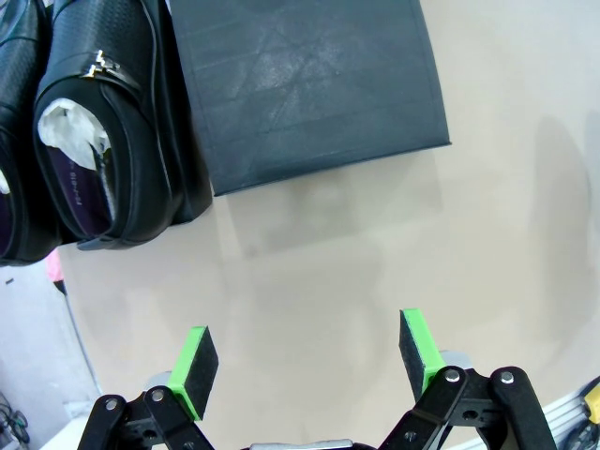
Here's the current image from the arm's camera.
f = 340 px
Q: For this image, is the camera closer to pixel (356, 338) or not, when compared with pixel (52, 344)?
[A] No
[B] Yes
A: B
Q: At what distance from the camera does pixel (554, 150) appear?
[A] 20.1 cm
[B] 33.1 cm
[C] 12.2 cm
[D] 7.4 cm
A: B
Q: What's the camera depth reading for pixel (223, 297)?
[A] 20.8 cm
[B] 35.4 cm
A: B
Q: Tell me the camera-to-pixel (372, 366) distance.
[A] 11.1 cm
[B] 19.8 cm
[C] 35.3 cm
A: C
